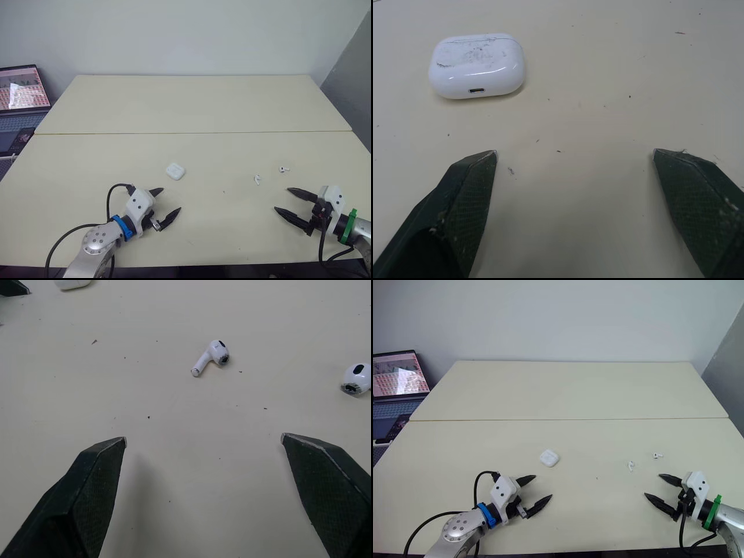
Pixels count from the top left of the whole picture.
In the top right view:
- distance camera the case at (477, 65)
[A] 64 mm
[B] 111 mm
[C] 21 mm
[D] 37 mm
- B
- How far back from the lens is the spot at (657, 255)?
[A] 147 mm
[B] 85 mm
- B
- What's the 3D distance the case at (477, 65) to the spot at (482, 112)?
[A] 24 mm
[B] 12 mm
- A
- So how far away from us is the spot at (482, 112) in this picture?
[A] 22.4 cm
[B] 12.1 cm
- B
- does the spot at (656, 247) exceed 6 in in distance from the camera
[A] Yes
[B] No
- B
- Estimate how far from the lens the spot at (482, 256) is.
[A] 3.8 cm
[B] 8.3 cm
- B
